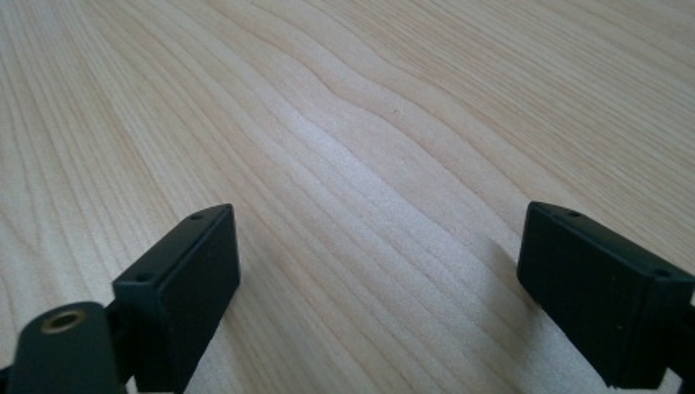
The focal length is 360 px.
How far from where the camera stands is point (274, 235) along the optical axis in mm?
108

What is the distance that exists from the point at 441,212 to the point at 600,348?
5.6cm

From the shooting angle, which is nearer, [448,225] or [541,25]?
[448,225]

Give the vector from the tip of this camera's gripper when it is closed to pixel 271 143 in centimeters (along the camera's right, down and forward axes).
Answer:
(-3.5, -2.5, 1.2)

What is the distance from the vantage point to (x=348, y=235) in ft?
0.35

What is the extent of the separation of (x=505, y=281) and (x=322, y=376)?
5.7 cm

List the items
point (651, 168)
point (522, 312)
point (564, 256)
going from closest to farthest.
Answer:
point (564, 256) < point (522, 312) < point (651, 168)

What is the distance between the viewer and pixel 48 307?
0.320 ft

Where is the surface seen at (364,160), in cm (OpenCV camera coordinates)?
(0.6, -1.2, 12.1)

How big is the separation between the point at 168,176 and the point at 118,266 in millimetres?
32

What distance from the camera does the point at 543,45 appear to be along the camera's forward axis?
5.88 inches

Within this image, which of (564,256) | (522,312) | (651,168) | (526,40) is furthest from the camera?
(526,40)

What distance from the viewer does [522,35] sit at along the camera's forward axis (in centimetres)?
15.2

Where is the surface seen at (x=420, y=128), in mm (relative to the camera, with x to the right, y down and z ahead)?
(26, -24, 128)

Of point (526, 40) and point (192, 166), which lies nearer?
point (192, 166)

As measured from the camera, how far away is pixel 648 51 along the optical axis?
0.482ft

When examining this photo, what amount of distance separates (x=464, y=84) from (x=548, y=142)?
0.123 ft

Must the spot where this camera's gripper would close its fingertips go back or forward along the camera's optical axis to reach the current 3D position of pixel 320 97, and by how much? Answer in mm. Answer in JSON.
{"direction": "forward", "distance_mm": 22}

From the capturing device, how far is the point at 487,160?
0.398 ft

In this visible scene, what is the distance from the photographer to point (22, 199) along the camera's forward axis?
0.372 ft

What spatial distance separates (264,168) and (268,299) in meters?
0.04

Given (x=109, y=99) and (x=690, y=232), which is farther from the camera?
(x=109, y=99)

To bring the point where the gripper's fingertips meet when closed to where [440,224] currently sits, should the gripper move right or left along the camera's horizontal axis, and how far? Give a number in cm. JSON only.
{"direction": "right", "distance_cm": 2.0}

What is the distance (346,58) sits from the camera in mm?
145

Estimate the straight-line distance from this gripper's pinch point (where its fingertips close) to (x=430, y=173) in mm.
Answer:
25

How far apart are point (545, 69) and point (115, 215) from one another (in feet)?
0.54

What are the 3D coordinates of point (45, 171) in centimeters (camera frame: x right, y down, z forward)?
(-10.1, -0.8, 11.8)
